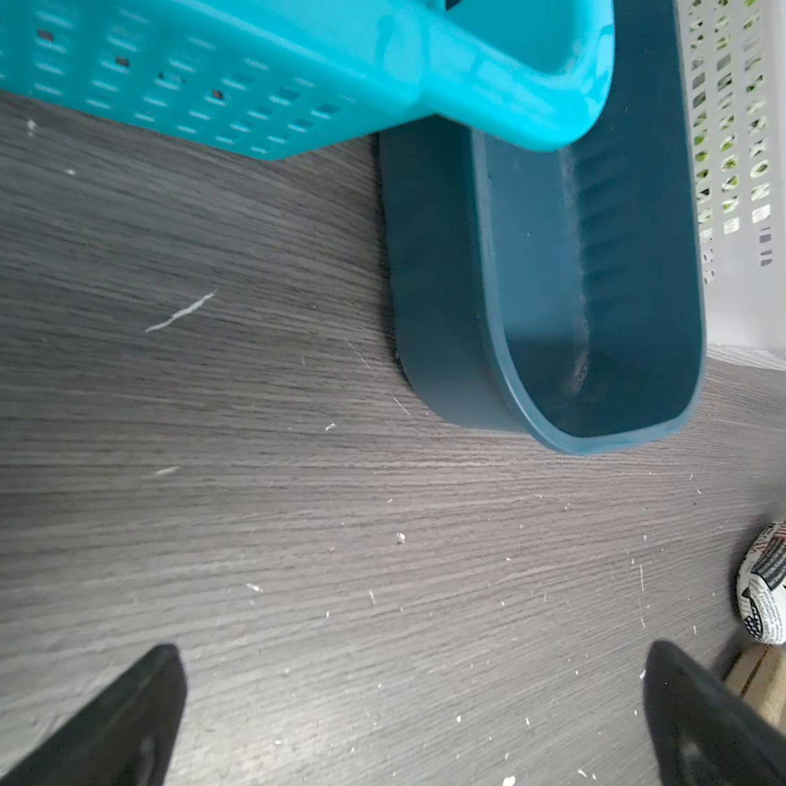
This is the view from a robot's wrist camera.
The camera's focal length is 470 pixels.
The forward offset of the small printed pouch from the gripper's fingertips along the approach axis is 226 millimeters.
Horizontally, the small printed pouch is offset from the gripper to the right.
